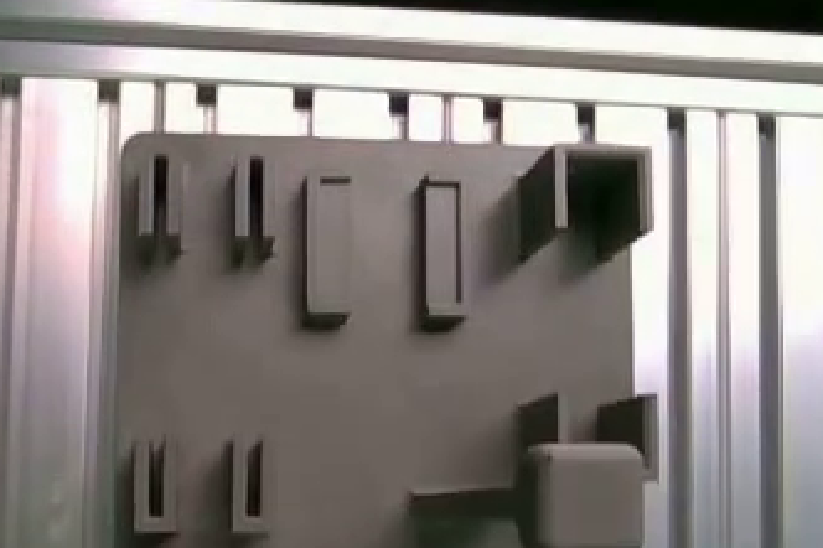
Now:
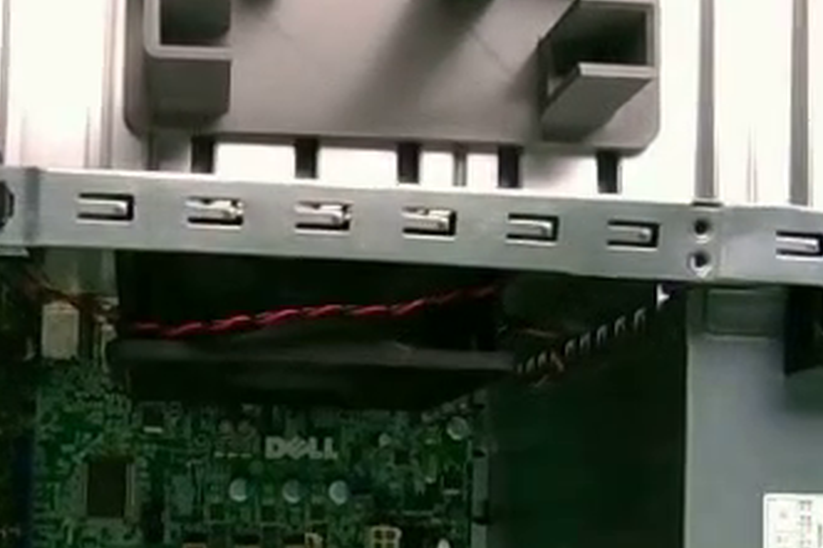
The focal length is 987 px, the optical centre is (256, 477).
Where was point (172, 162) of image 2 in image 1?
out of view
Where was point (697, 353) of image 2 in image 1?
out of view
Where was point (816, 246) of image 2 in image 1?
out of view
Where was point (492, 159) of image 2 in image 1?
out of view
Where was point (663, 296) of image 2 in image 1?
out of view
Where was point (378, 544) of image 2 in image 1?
out of view
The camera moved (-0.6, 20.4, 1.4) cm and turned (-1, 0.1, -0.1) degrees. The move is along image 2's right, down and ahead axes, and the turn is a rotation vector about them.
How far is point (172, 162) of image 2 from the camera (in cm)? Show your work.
In image 1: out of view, so can't triangulate
Depth ≈ 37.1 cm
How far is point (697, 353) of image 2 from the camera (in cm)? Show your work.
In image 1: out of view, so can't triangulate
Depth ≈ 22.0 cm
